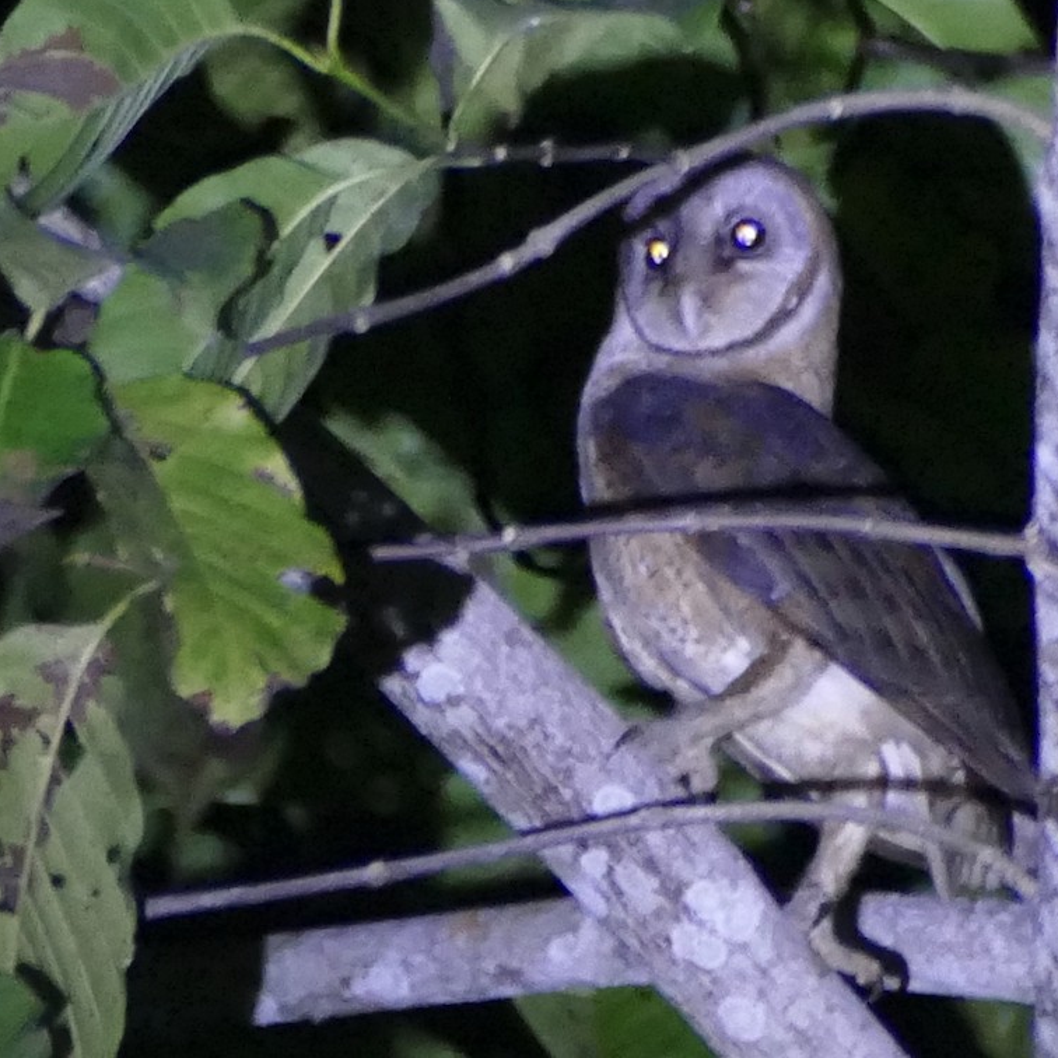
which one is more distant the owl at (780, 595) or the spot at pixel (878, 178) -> the spot at pixel (878, 178)
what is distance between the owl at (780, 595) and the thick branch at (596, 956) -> about 127 mm
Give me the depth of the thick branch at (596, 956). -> about 834 mm
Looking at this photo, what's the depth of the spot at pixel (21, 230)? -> about 568 mm
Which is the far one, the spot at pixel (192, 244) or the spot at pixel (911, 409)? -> the spot at pixel (911, 409)
